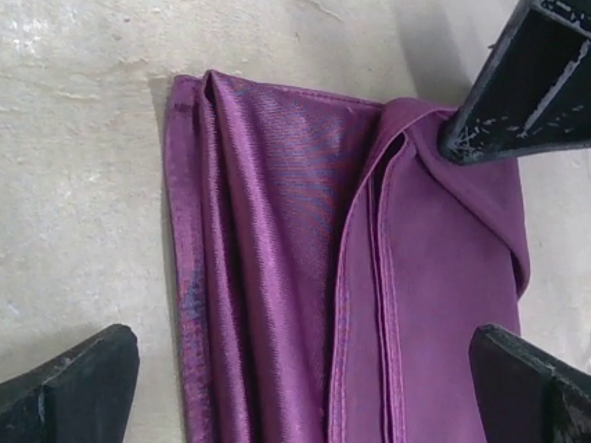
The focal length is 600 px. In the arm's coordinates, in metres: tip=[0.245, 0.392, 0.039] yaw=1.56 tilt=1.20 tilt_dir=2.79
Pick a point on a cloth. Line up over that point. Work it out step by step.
Cloth: at (352, 258)
Spot straight below the gripper: (260, 339)
Offset right in the image ≈ 0.042 m
Offset up in the image ≈ 0.028 m
Image right, in the arm's axes = (cos(yaw), sin(yaw)) = (cos(1.56), sin(1.56)) = (0.011, 1.000)
Image up, in the arm's axes = (-sin(yaw), cos(yaw)) = (-1.000, 0.011)
Move = offset right * image right + offset up * image up = 0.042 * (0.011, 1.000) + 0.028 * (-1.000, 0.011) = (-0.028, 0.042) m
New position = tip + move = (0.245, 0.392) + (-0.028, 0.042) = (0.217, 0.434) m
Length of the move = sqrt((-0.028)^2 + 0.042^2) = 0.050 m
Lined up before the move (within 0.02 m)? 0.050 >= 0.02, so no
